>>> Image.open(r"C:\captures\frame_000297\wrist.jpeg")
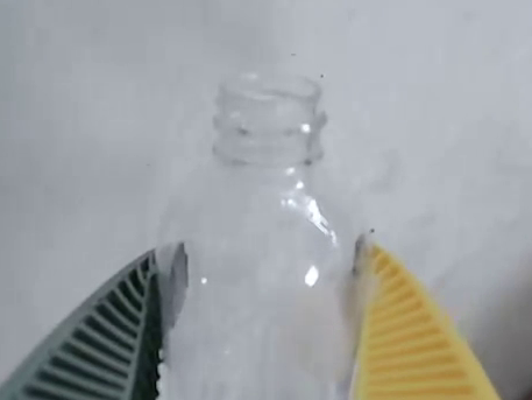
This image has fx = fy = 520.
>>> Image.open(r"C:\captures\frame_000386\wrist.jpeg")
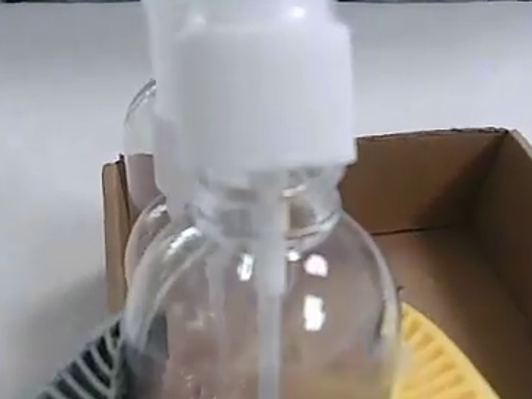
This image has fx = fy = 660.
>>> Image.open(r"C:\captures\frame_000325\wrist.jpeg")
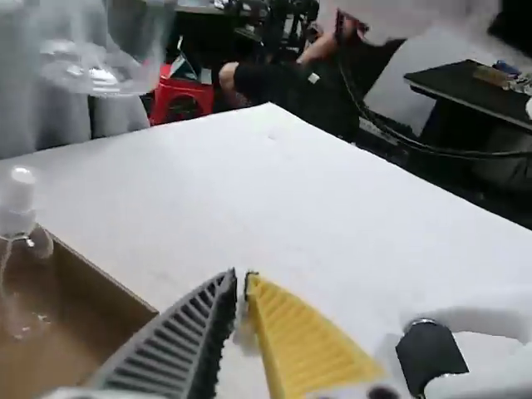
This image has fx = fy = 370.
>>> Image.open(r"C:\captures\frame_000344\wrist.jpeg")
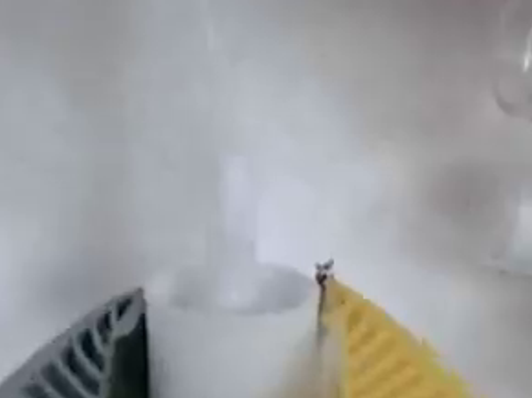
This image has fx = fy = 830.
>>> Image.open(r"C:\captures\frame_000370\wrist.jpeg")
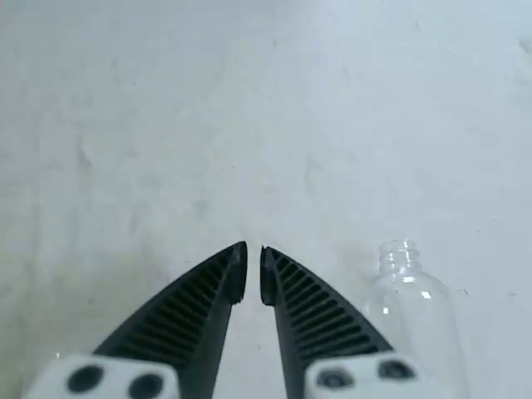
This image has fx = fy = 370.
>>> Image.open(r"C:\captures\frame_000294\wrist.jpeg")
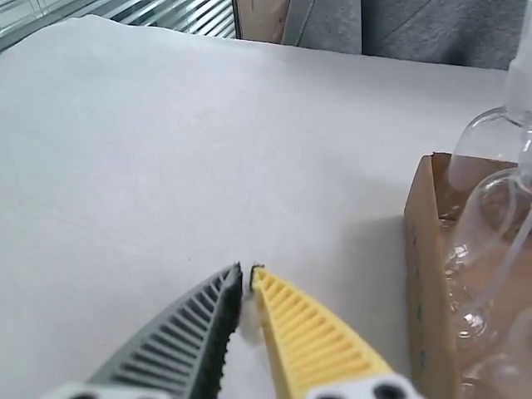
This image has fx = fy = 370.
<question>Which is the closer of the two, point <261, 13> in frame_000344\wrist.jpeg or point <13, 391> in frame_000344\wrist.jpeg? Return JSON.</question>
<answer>{"answer": "point <13, 391> in frame_000344\\wrist.jpeg"}</answer>
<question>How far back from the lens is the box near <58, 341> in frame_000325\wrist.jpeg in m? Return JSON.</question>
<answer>{"answer_m": 0.317}</answer>
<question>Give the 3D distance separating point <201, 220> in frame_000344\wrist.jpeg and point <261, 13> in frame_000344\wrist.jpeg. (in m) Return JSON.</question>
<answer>{"answer_m": 0.037}</answer>
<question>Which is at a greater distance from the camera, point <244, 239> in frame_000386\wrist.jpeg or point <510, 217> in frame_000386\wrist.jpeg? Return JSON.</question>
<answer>{"answer": "point <510, 217> in frame_000386\\wrist.jpeg"}</answer>
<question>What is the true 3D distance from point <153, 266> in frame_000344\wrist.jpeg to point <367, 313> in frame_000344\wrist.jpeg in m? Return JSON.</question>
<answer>{"answer_m": 0.040}</answer>
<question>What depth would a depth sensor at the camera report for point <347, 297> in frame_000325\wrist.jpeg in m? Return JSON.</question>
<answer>{"answer_m": 0.392}</answer>
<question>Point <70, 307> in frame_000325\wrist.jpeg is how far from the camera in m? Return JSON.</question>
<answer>{"answer_m": 0.343}</answer>
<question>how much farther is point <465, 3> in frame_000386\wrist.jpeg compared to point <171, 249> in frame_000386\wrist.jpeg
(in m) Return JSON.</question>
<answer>{"answer_m": 0.405}</answer>
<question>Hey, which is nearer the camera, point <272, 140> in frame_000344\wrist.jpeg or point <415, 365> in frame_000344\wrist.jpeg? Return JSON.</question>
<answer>{"answer": "point <415, 365> in frame_000344\\wrist.jpeg"}</answer>
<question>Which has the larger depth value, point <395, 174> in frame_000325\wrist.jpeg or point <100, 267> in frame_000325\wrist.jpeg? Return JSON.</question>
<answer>{"answer": "point <395, 174> in frame_000325\\wrist.jpeg"}</answer>
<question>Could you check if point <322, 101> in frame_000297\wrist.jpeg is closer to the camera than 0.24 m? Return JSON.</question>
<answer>{"answer": true}</answer>
